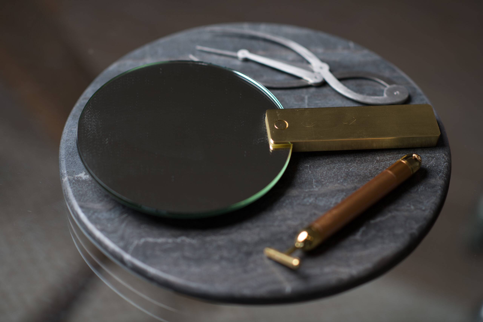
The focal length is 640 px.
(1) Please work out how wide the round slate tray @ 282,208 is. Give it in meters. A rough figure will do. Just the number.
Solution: 0.27
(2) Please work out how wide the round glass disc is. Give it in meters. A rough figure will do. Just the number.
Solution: 0.17
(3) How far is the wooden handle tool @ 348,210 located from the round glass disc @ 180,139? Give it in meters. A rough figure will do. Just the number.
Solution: 0.14
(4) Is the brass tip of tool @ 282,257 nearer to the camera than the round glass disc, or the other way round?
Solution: brass tip of tool
